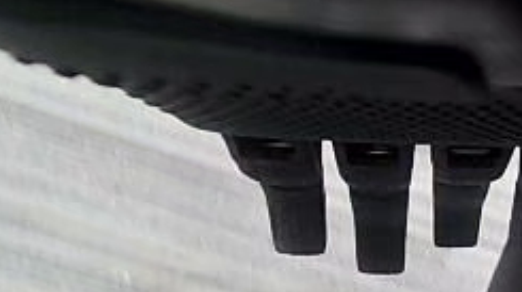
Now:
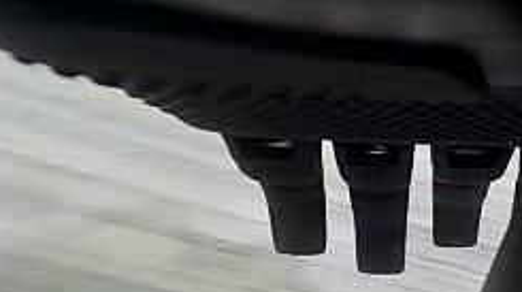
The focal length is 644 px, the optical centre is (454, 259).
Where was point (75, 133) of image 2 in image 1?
[209, 239]
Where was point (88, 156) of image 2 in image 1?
[219, 262]
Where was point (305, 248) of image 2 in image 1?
on the gripper
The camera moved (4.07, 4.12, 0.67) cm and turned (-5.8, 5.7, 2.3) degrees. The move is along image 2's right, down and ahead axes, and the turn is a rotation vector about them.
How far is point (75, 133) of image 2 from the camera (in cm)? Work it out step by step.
In image 1: (209, 239)
Lens distortion: small
Without the rotation = (209, 239) rotated by (5.8, -5.7, -2.3) degrees = (128, 183)
Parallax in x = 128 − 75 = 53 px
Pixels from centre = 128 − 454 = -326 px
Depth = (focal length × move right − pixels from centre × move ahead) / parallax = (644 × 4.07 − (-326) × 0.67) / 53 = (2621.08 − (-218.42)) / 53 = 2839.5 / 53 = 53.6 cm
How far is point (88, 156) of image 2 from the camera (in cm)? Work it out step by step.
In image 1: (219, 262)
Lens distortion: small
Without the rotation = (219, 262) rotated by (5.8, -5.7, -2.3) degrees = (141, 207)
Parallax in x = 141 − 88 = 53 px
Pixels from centre = 141 − 454 = -313 px
Depth = (focal length × move right − pixels from centre × move ahead) / parallax = (644 × 4.07 − (-313) × 0.67) / 53 = (2621.08 − (-209.71)) / 53 = 2830.79 / 53 = 53.4 cm
